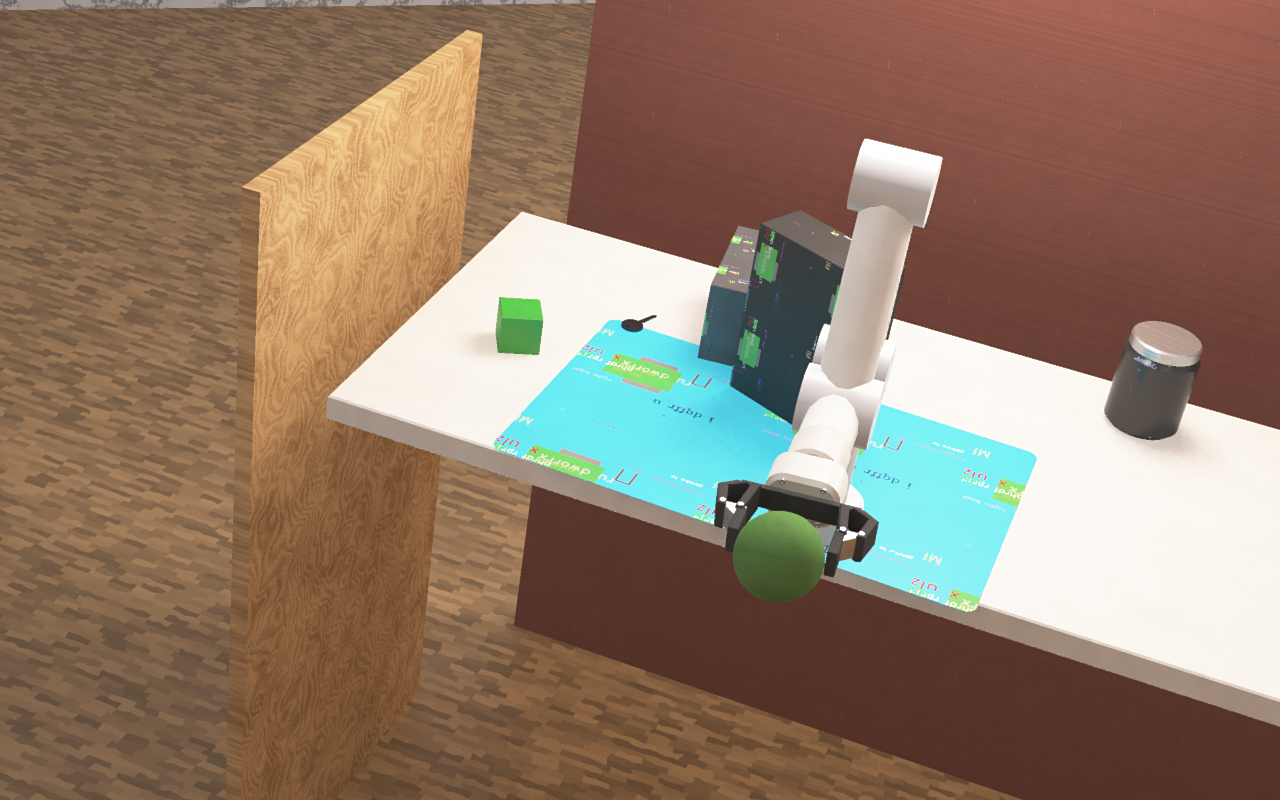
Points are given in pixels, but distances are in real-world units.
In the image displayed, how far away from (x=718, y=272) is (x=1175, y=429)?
53.1 cm

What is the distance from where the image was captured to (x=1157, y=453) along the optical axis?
197.5cm

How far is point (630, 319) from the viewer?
205.7cm

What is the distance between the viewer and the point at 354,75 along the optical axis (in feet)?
15.242

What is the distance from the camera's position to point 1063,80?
2.176 m

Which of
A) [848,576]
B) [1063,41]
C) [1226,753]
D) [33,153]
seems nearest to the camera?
[848,576]

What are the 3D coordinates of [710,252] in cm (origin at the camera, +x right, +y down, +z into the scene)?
(9.5, -19.8, 244.4)

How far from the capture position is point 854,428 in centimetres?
156.6

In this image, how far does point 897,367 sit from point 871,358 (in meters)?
0.479

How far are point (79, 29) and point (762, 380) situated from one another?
10.736 ft

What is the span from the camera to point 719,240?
2.431 m

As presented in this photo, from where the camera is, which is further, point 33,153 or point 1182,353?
point 33,153

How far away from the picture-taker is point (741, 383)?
195.4 centimetres

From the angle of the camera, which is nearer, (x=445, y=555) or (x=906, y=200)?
(x=906, y=200)

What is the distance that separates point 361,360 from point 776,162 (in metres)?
0.611

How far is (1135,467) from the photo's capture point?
194.3cm

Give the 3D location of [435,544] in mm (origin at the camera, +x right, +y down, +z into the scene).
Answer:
(-339, 240, 3018)
